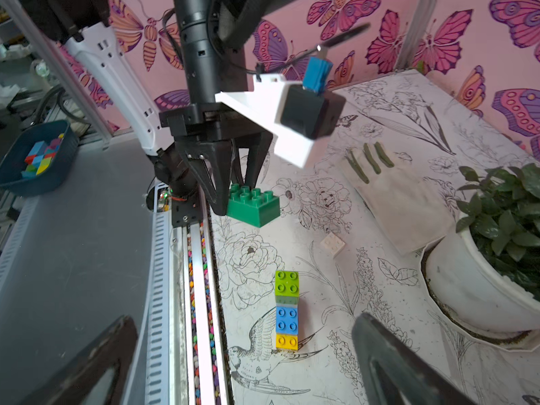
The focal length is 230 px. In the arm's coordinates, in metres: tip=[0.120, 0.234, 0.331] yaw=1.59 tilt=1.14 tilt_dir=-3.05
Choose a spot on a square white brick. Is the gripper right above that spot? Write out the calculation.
Square white brick: at (333, 243)
Spot straight below the gripper: (275, 376)
Offset right in the image ≈ 0.123 m
Offset up in the image ≈ 0.187 m
Image right, in the arm's axes = (cos(yaw), sin(yaw)) = (cos(1.59), sin(1.59)) = (-0.019, 1.000)
Image up, in the arm's axes = (-sin(yaw), cos(yaw)) = (-1.000, -0.019)
Move = offset right × image right + offset up × image up = 0.123 × (-0.019, 1.000) + 0.187 × (-1.000, -0.019) = (-0.189, 0.119) m
New position = tip + move = (0.120, 0.234) + (-0.189, 0.119) = (-0.069, 0.353) m
Distance to move = √((-0.189)² + 0.119²) = 0.223 m
Lined up (within 0.02 m)? 0.223 ≥ 0.02, so no
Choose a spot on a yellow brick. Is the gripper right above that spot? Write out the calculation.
Yellow brick: at (286, 341)
Spot straight below the gripper: (275, 376)
Offset right in the image ≈ 0.021 m
Offset up in the image ≈ 0.038 m
Image right, in the arm's axes = (cos(yaw), sin(yaw)) = (cos(1.59), sin(1.59)) = (-0.019, 1.000)
Image up, in the arm's axes = (-sin(yaw), cos(yaw)) = (-1.000, -0.019)
Move = offset right × image right + offset up × image up = 0.021 × (-0.019, 1.000) + 0.038 × (-1.000, -0.019) = (-0.038, 0.020) m
New position = tip + move = (0.120, 0.234) + (-0.038, 0.020) = (0.082, 0.254) m
Distance to move = √((-0.038)² + 0.020²) = 0.043 m
Lined up (within 0.02 m)? 0.043 ≥ 0.02, so no
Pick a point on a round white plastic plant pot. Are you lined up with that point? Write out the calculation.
Round white plastic plant pot: at (488, 301)
Spot straight below the gripper: (275, 376)
Offset right in the image ≈ 0.272 m
Offset up in the image ≈ 0.068 m
Image right, in the arm's axes = (cos(yaw), sin(yaw)) = (cos(1.59), sin(1.59)) = (-0.019, 1.000)
Image up, in the arm's axes = (-sin(yaw), cos(yaw)) = (-1.000, -0.019)
Move = offset right × image right + offset up × image up = 0.272 × (-0.019, 1.000) + 0.068 × (-1.000, -0.019) = (-0.073, 0.271) m
New position = tip + move = (0.120, 0.234) + (-0.073, 0.271) = (0.047, 0.505) m
Distance to move = √((-0.073)² + 0.271²) = 0.281 m
Lined up (within 0.02 m)? 0.281 ≥ 0.02, so no
